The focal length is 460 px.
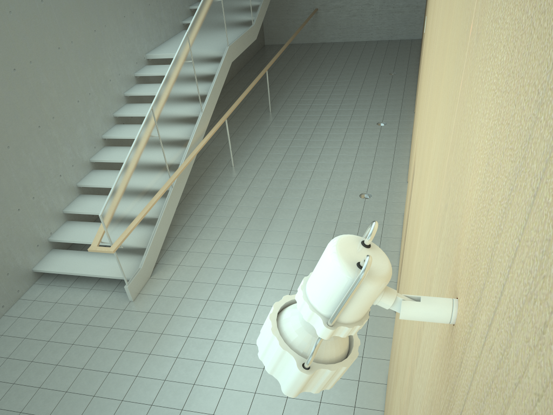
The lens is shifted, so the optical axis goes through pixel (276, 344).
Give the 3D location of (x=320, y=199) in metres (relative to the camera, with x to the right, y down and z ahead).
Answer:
(0.68, -2.26, 7.10)

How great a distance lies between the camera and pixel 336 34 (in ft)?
44.7

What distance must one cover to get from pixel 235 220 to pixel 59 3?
3.56 meters

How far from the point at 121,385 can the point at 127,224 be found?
6.45ft

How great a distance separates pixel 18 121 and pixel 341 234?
429 cm

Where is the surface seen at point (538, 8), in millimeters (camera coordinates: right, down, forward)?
(158, -202, 276)

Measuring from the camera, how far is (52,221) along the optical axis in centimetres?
635

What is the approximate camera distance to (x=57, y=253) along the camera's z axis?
20.7 ft

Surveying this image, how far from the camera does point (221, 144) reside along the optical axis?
29.5 ft

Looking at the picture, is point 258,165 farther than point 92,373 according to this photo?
Yes

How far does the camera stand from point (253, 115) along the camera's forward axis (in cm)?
995

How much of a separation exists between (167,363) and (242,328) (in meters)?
0.91

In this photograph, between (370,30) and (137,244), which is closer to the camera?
(137,244)

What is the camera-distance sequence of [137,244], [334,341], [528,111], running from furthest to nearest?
[137,244]
[334,341]
[528,111]

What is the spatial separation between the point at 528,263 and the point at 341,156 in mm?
8587

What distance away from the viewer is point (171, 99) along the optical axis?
607 cm

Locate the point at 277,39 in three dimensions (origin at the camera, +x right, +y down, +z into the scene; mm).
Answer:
(41, -9389, 14098)

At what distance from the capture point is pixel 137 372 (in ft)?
15.8

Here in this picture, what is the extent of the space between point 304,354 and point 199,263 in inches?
229

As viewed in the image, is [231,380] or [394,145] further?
[394,145]

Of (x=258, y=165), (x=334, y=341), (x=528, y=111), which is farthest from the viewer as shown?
(x=258, y=165)

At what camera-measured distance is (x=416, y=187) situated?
2.24m

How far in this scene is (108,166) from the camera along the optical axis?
7.42m
